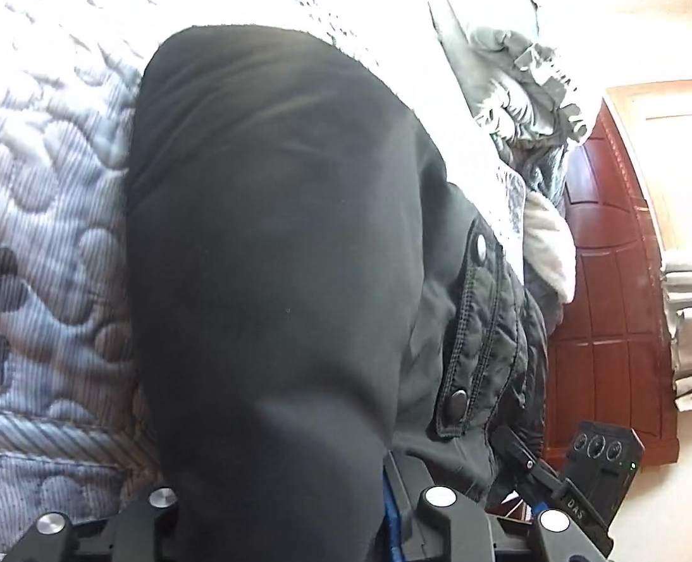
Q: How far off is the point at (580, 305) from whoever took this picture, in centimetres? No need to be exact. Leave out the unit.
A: 144
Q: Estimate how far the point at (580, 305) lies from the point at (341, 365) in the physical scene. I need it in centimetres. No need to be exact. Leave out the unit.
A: 169
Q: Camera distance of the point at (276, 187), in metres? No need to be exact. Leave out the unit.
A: 0.10
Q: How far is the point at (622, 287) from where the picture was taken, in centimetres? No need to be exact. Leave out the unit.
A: 135
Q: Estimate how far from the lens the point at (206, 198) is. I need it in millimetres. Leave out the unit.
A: 101
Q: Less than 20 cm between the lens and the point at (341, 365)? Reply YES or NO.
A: YES
